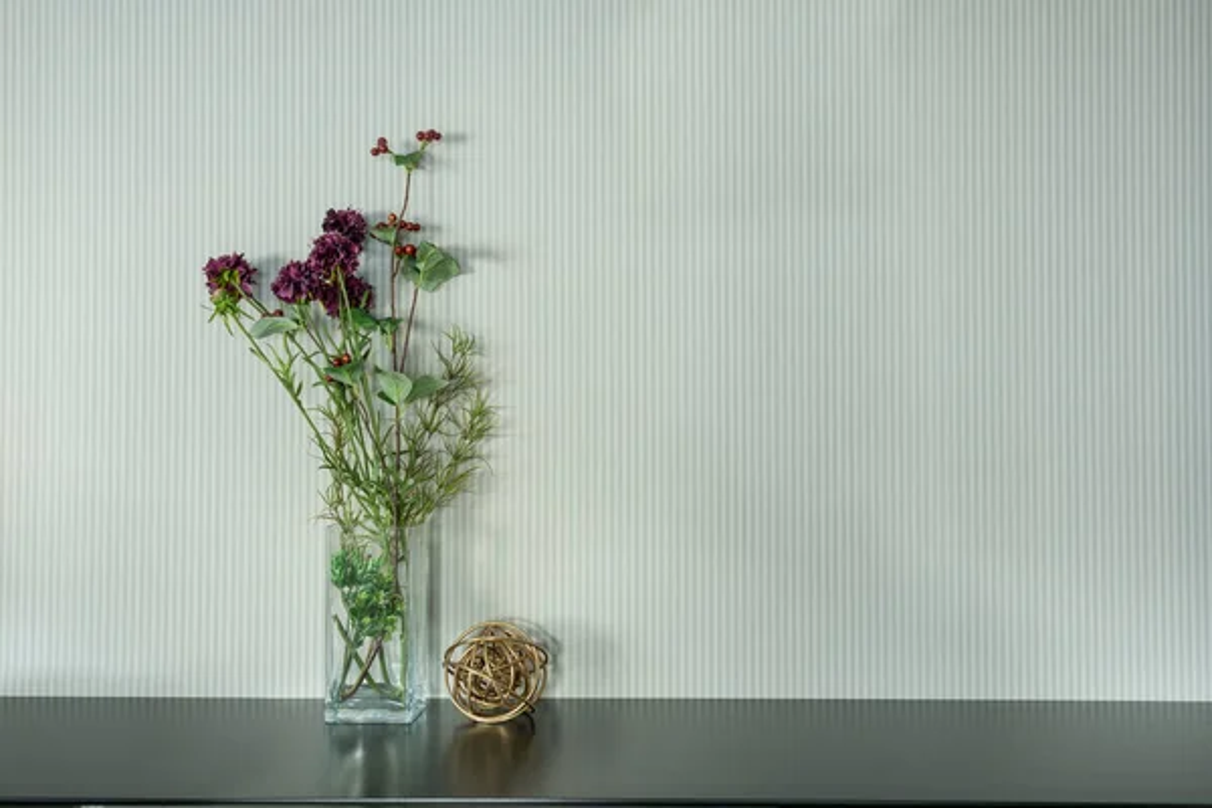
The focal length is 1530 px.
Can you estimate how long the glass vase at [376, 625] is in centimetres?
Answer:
~20 cm
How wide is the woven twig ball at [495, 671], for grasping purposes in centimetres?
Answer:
~10 cm
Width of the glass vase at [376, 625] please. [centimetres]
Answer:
~10 cm
